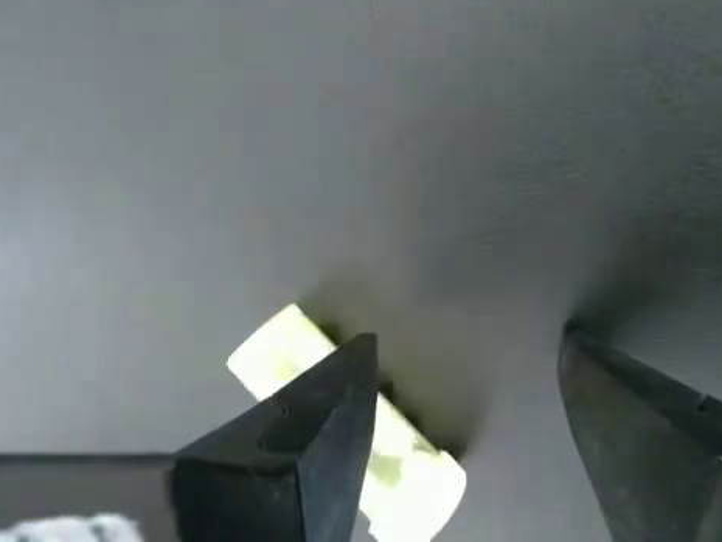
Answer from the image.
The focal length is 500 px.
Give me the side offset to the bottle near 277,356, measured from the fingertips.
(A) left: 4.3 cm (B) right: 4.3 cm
(A) left: 4.3 cm
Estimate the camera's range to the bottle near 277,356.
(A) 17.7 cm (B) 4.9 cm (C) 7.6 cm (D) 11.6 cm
(D) 11.6 cm
